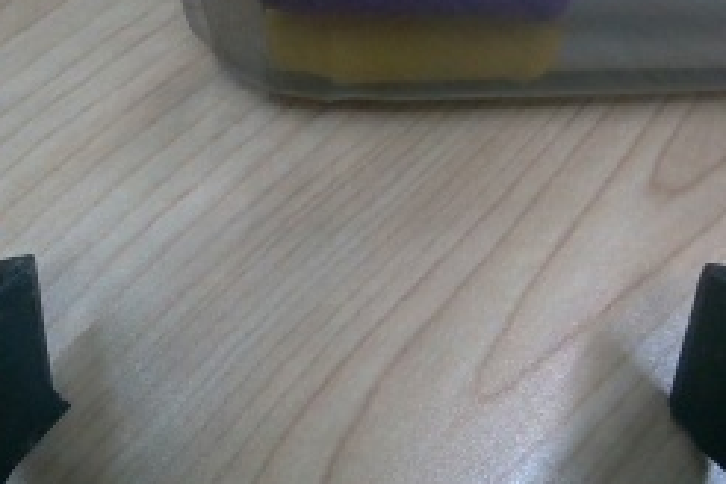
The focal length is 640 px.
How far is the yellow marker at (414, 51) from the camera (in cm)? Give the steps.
Actual size: about 4.8 cm
Edges: (268, 45), (554, 57)
Size in pixels = sqrt((554 - 268)^2 + (57 - 45)^2) = 286 px
Distance from the camera = focal length * actual size / size in pixels = 640 * 4.8 / 286 = 10.7 cm
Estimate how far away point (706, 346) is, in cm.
8.0
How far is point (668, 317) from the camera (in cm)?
10.4
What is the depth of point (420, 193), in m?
0.113
